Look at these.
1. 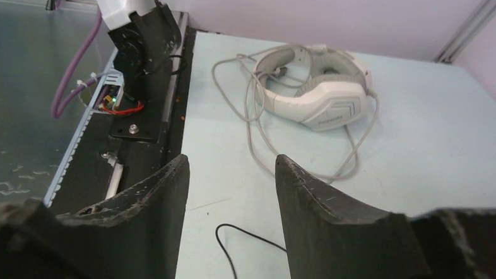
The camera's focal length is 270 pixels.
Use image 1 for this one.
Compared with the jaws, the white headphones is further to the right in the image.
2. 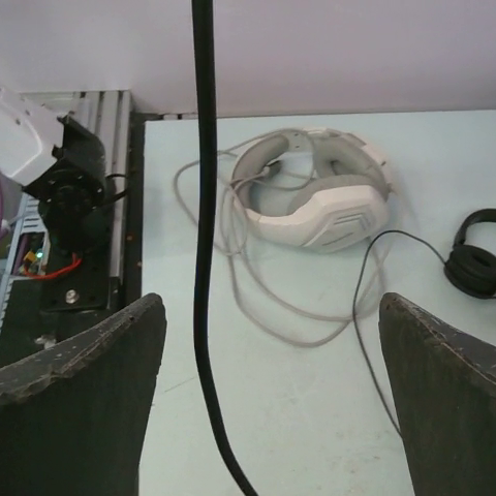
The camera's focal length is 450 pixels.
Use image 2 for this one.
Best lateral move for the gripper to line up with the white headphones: right.
